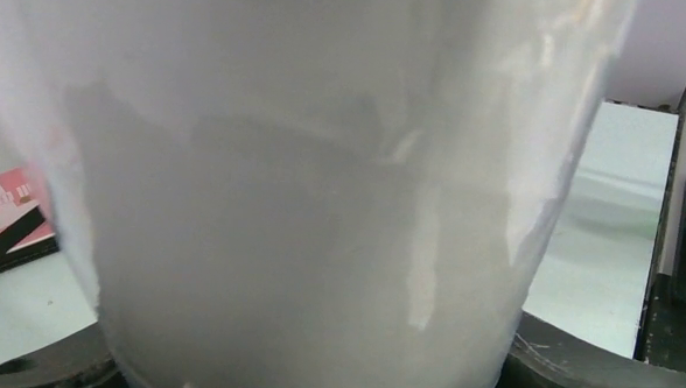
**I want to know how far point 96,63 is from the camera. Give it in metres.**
0.046 m

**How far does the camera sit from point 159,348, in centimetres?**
6.3 cm

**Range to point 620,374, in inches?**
2.6 in

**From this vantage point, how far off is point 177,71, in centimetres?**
4.5 cm

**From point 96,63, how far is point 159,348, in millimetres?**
36 mm

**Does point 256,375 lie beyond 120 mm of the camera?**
nope

